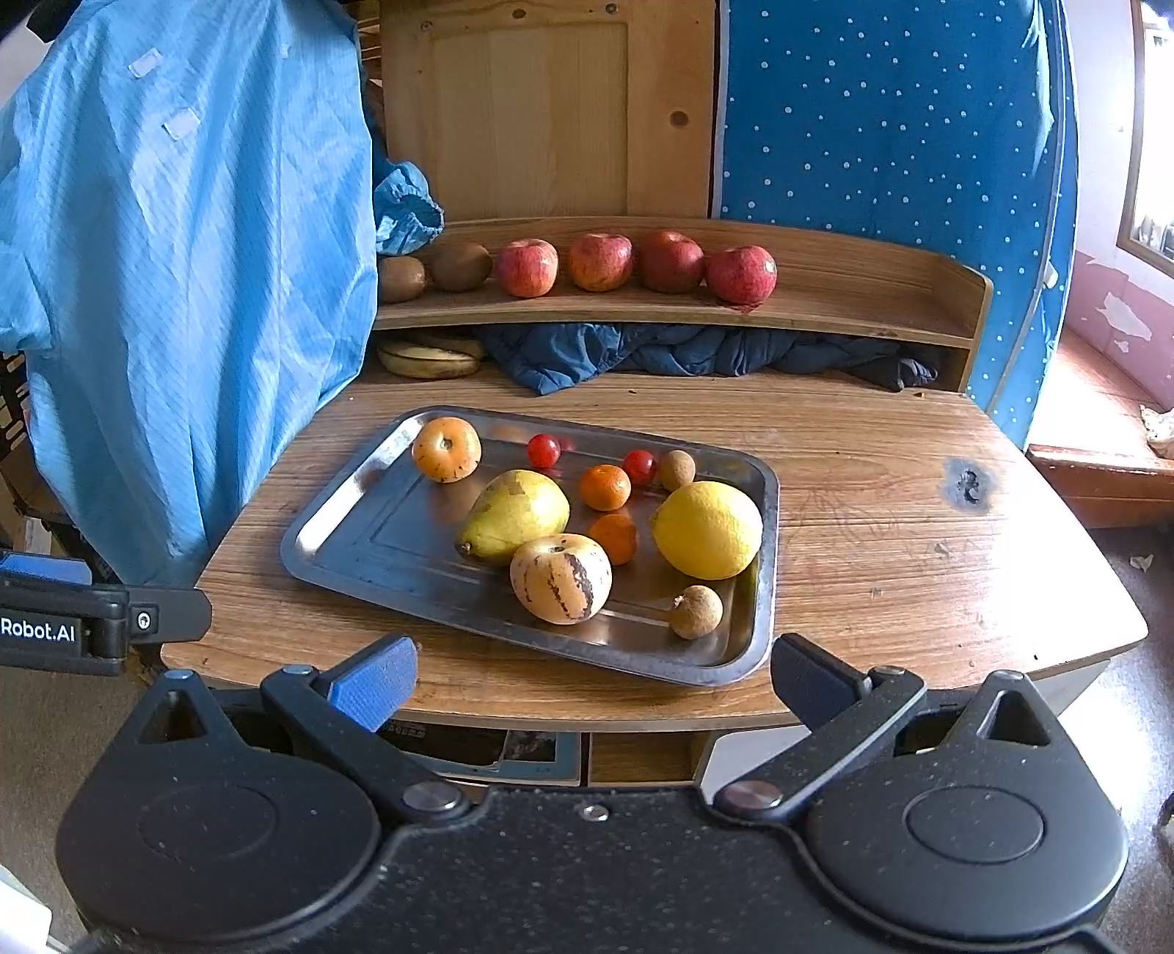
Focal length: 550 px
Q1. If tape were laid horizontally from the left edge of the picture, which would it reach using less tape, the yellow pear-shaped fruit at pixel <519, 508> or the yellow lemon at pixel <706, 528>?
A1. the yellow pear-shaped fruit

Q2. If the yellow pear-shaped fruit at pixel <519, 508> and the yellow lemon exchange spots in this image, where does the yellow pear-shaped fruit at pixel <519, 508> sit relative to the yellow lemon, left or right?
A2. right

Q3. If you swept your gaze across the photo from one side edge to the other, which edge, left or right, should you start from to reach the steel tray at pixel <376, 534> as late as possible?
A3. right

